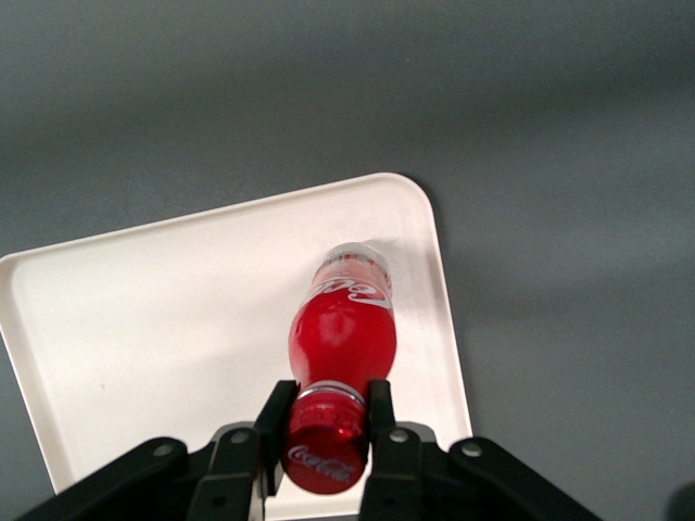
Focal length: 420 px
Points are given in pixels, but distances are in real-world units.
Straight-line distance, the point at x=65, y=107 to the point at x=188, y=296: 17.4 centimeters.
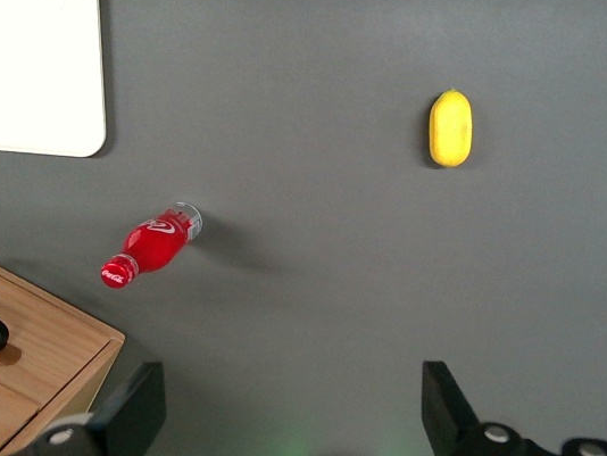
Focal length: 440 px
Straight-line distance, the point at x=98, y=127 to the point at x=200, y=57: 15.8 centimeters.
